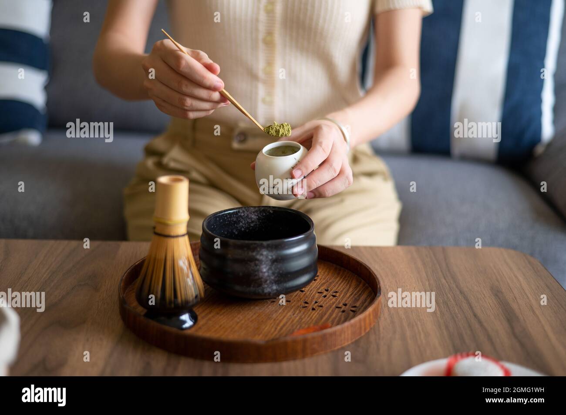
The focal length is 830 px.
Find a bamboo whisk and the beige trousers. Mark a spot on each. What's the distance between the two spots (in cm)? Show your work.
Bamboo whisk: at (170, 254), depth ≈ 75.6 cm
Beige trousers: at (239, 188), depth ≈ 119.6 cm
Difference in the image plane ≈ 8.1 cm
Depth difference = 119.6 − 75.6 = 44.0 cm
Total distance = √(difference in the image plane² + depth difference²) = √(8.1² + 44.0²) = 44.7 cm
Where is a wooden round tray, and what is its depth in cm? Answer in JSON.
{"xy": [267, 319], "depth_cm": 81.2}
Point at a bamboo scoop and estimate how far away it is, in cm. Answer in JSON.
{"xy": [222, 91], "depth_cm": 93.8}
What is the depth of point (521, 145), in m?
1.574
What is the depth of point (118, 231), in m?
1.407
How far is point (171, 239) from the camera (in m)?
0.754
